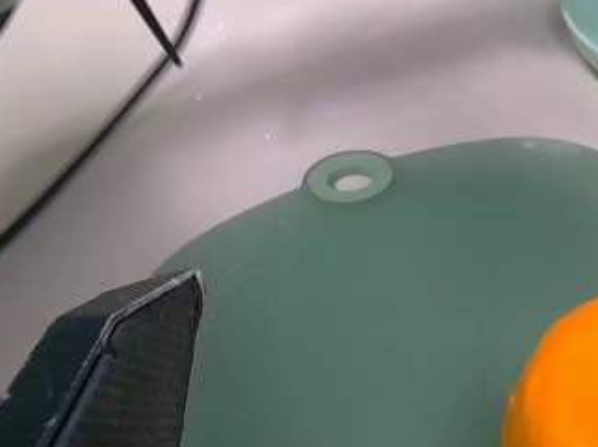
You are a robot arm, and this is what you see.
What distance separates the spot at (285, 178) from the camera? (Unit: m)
0.317 m.
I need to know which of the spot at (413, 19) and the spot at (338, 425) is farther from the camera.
The spot at (413, 19).
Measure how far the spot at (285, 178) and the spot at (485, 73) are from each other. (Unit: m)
0.119 m.
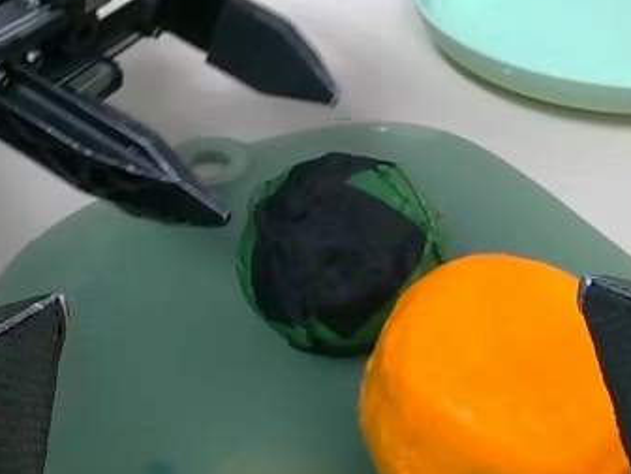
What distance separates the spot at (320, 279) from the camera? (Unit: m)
0.205 m.
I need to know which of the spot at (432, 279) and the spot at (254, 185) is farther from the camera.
The spot at (254, 185).
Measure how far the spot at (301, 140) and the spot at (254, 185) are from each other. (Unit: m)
0.037 m.
